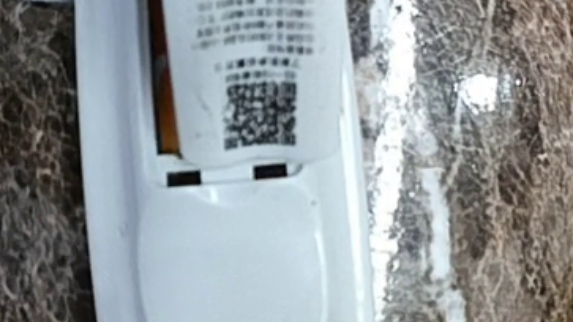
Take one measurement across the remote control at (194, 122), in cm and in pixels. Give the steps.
True size ≈ 4.6 cm
Endpoints: (81, 130), (355, 113)
Size in the image = √((355 − 81)² + (130 − 113)²) = 275 px
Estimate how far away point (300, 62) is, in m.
0.074
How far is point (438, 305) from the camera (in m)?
0.104
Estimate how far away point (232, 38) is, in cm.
7.1
